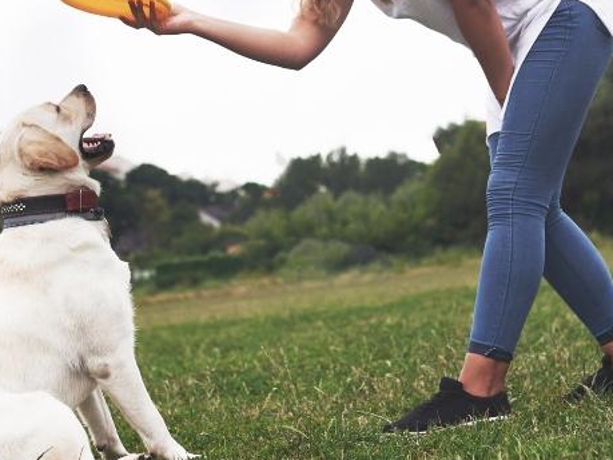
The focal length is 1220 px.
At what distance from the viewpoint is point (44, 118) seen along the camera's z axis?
5029mm

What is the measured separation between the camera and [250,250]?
42243 millimetres

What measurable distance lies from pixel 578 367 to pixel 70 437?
3217mm

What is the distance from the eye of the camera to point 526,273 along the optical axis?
474cm

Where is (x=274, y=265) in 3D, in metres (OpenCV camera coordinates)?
(-1.07, 1.18, 41.28)

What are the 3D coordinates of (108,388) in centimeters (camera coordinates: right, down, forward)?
(-76, 60, 475)

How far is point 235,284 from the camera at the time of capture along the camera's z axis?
40.0 metres

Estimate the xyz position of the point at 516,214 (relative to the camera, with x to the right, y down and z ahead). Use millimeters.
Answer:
(821, -61, 4778)

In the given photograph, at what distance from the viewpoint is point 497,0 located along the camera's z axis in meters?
4.77

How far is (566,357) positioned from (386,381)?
1.10 meters

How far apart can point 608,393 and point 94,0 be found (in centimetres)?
258

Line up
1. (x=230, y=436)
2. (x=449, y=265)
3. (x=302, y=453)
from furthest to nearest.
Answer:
(x=449, y=265) > (x=230, y=436) > (x=302, y=453)

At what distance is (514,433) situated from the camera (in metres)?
4.25

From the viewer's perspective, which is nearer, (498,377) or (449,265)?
(498,377)

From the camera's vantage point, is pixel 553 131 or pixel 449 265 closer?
pixel 553 131

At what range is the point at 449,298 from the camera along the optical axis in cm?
1554

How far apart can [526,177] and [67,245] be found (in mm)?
1805

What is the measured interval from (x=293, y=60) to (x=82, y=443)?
176 centimetres

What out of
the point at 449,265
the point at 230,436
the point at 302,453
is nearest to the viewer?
the point at 302,453

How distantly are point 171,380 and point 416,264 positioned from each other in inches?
1174

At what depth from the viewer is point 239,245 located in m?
42.5

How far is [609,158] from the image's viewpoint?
5559cm
